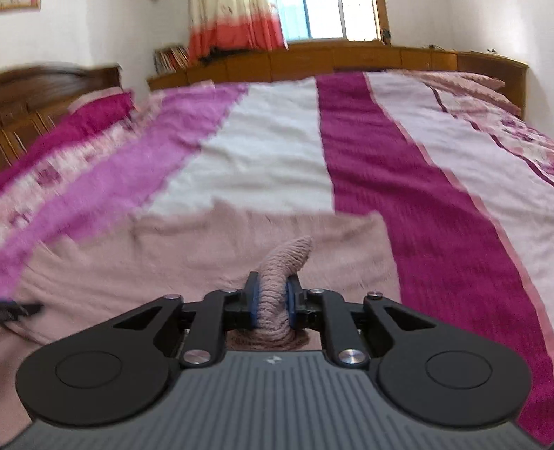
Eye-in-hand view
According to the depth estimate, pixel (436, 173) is 13 inches from the camera.
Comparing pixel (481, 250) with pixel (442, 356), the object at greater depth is pixel (481, 250).
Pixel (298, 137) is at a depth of 21 inches.
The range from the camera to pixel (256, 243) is 11 inches.
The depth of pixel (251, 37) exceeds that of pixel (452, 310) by 71 inches.
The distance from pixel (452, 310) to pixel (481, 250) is 3 inches.
